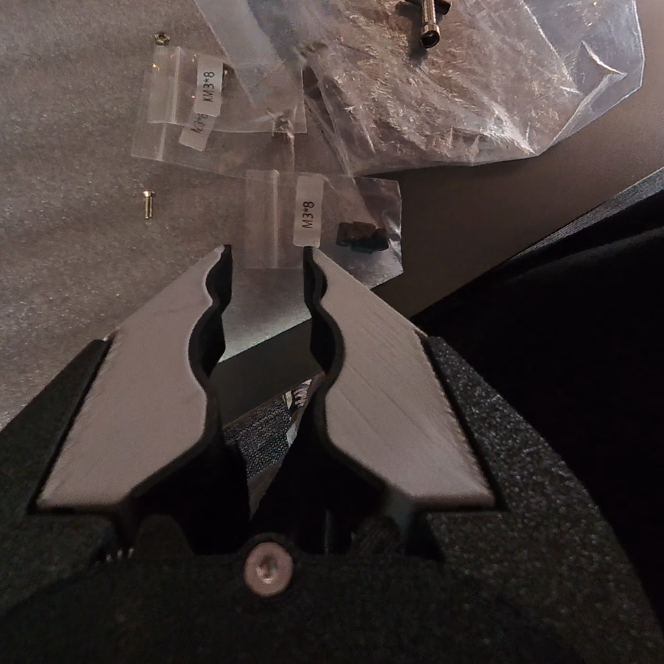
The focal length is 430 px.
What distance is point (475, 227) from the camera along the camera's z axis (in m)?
0.202

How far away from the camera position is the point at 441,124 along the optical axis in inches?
8.09

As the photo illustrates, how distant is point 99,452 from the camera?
2.64 inches

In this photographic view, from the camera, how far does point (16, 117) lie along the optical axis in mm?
132

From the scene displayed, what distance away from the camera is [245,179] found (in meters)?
0.161

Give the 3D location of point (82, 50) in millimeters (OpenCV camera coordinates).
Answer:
(-99, -111, 147)

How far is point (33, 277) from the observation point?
0.410 feet

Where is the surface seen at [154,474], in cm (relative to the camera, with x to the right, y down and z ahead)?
(-2.8, 2.2, 6.5)

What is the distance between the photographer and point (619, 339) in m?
0.165

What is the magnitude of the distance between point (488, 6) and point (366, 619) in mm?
305

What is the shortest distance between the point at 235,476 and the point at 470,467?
0.197ft

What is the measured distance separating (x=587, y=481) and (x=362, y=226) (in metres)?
0.113

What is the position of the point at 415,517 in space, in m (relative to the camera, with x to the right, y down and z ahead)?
(0.011, 0.027, 0.068)

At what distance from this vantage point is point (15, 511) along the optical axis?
58 millimetres

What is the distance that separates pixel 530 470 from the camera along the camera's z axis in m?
0.075
